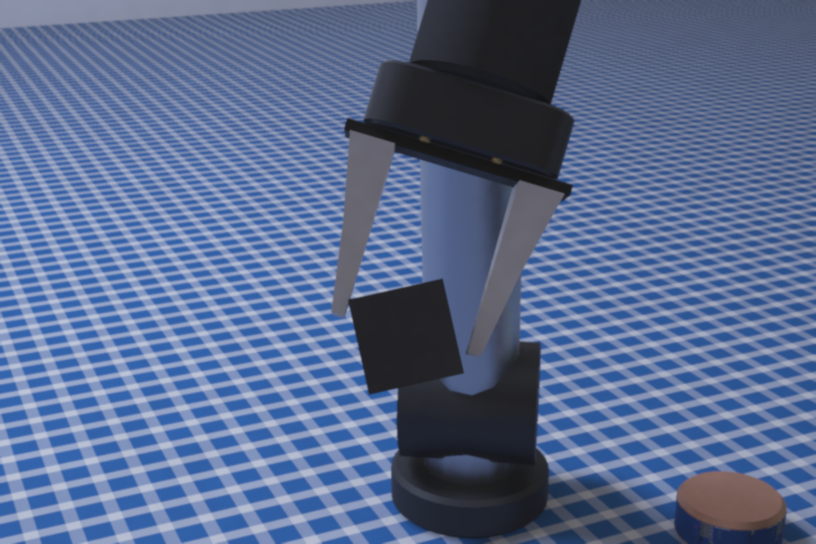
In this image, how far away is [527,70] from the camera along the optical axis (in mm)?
532

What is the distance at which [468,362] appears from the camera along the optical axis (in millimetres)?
923

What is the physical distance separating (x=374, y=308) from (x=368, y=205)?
0.160 ft

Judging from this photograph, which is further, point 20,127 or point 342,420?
point 20,127

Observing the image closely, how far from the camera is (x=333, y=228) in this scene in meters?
1.69

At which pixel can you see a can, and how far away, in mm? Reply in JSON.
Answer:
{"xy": [728, 510], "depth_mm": 934}

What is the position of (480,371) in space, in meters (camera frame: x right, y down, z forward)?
(0.056, 0.076, 0.927)

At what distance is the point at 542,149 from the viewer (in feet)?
1.77

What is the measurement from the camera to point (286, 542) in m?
0.95

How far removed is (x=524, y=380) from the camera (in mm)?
936

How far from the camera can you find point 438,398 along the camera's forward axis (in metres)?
0.94

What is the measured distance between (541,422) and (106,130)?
52.85 inches

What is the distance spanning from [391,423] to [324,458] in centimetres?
8.9

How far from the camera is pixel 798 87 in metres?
2.58

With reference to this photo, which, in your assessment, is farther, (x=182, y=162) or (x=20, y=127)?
(x=20, y=127)

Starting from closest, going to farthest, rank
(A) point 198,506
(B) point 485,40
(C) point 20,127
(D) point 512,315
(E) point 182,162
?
(B) point 485,40
(D) point 512,315
(A) point 198,506
(E) point 182,162
(C) point 20,127

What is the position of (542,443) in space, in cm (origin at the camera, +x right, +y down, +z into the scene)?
(12.4, 15.8, 110.7)

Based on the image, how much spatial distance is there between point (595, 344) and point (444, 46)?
82.3cm
